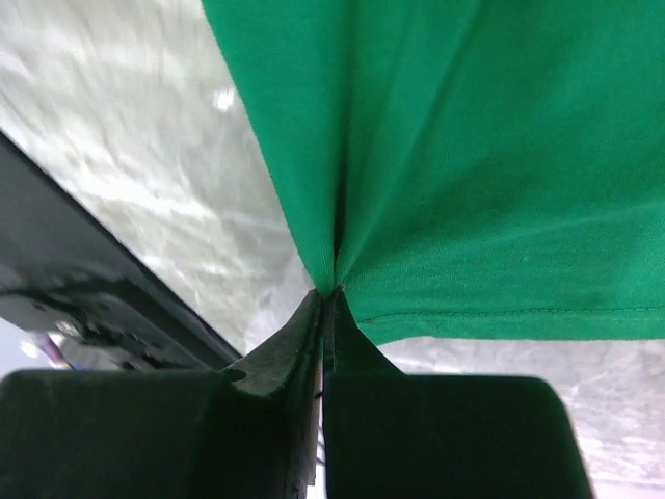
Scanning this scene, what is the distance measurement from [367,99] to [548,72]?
3.5cm

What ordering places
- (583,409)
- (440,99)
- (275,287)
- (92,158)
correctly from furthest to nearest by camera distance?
(583,409) > (275,287) > (92,158) > (440,99)

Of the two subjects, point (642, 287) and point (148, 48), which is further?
point (642, 287)

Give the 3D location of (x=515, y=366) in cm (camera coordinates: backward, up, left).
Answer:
(-19.2, -5.6, -8.3)

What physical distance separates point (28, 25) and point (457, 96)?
0.095m

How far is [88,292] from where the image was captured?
7.28 inches

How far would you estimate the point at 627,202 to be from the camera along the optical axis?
0.101 m

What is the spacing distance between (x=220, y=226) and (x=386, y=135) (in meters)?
0.071

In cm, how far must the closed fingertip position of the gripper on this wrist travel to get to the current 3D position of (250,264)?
3.2

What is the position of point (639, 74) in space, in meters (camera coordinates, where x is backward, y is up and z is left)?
(-0.077, 0.033, -0.057)

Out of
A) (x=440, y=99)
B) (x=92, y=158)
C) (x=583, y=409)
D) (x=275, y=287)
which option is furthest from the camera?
(x=583, y=409)

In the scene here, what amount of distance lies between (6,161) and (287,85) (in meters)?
0.102

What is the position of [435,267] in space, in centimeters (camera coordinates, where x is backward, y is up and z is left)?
(-13.0, -0.6, -3.0)

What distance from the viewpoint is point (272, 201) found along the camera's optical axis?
0.124 meters

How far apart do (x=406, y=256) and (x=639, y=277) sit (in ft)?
0.238

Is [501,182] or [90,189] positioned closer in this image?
[501,182]

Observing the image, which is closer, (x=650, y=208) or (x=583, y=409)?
(x=650, y=208)

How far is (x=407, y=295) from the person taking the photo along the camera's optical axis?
0.493 feet

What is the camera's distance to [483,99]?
0.084m

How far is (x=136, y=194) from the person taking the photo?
0.132 metres

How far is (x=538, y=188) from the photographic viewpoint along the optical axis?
101 mm

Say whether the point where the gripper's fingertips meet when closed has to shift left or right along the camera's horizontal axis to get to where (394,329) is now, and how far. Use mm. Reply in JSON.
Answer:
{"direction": "right", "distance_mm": 28}

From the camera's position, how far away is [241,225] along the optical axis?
5.35 inches

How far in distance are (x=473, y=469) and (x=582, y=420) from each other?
0.264 m

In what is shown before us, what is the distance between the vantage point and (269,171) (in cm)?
11.4

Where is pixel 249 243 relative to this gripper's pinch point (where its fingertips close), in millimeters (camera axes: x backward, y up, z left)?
(5, 20, 27)

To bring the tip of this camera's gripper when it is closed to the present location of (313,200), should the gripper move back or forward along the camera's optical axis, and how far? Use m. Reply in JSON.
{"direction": "back", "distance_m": 0.037}
